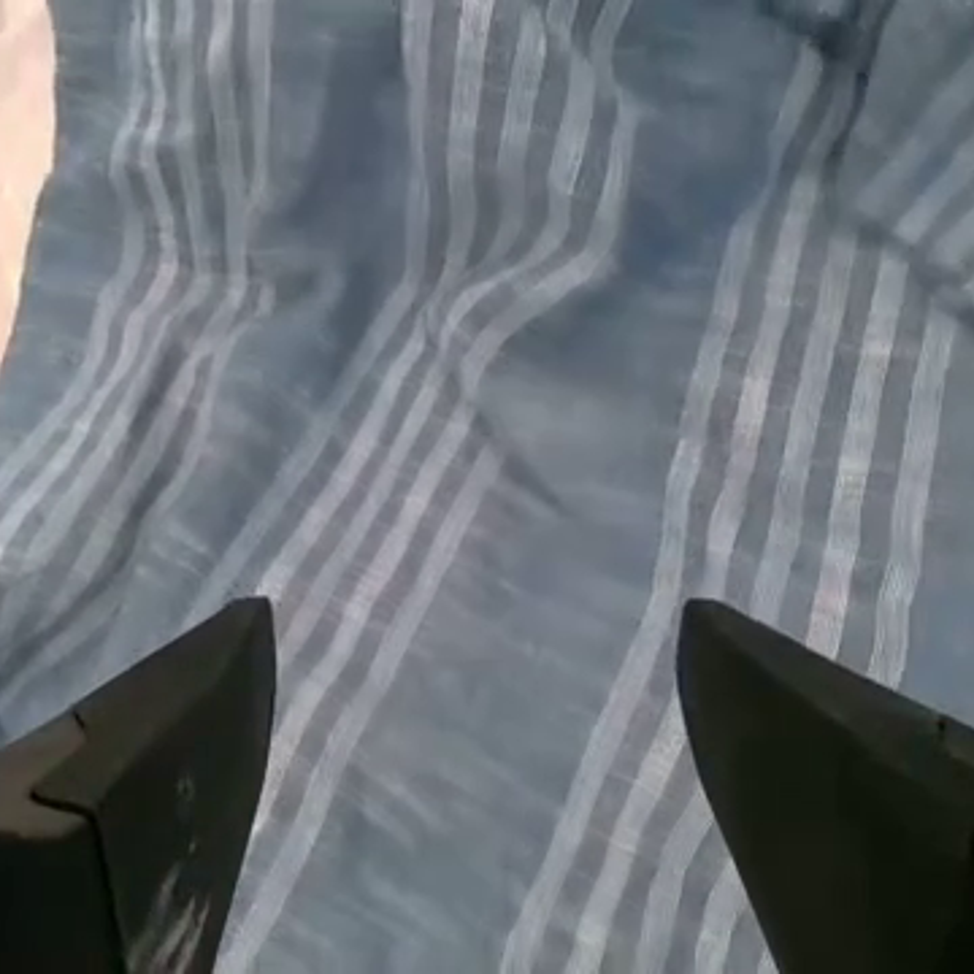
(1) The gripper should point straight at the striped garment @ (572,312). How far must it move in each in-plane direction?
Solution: right 0.049 metres and up 0.009 metres
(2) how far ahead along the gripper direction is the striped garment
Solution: around 0.203 metres
